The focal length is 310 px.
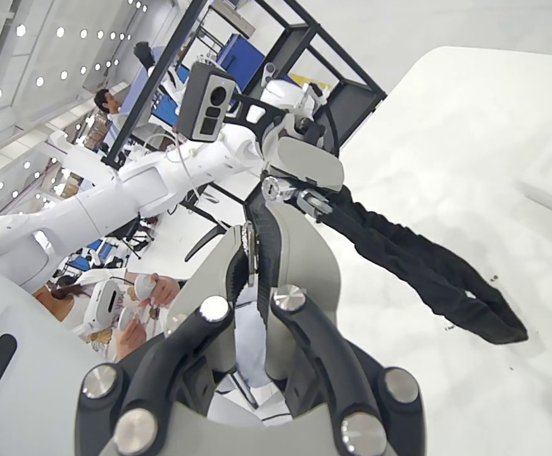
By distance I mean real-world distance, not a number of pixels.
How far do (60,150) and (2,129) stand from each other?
95.3 cm

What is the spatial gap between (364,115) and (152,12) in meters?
6.02

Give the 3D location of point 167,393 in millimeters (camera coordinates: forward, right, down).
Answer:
(63, -24, 35)

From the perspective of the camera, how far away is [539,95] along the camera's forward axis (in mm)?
427

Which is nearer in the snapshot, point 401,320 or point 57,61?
point 401,320

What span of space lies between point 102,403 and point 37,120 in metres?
6.76

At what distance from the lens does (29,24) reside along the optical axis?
13.191 feet

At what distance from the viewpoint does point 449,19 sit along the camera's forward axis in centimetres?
156.6

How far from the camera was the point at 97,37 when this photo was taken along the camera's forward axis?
16.800 ft

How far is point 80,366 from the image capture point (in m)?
0.36

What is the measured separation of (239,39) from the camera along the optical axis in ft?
5.22

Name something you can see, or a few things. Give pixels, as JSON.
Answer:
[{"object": "key", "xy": [249, 249]}]

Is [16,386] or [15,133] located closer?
[16,386]

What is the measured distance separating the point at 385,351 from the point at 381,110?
527 mm

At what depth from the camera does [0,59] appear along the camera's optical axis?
3.93m

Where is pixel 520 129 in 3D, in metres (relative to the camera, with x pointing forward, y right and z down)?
(0.429, 0.351, -0.142)

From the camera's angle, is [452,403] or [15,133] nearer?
[452,403]

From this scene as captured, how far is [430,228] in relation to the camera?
1.572ft
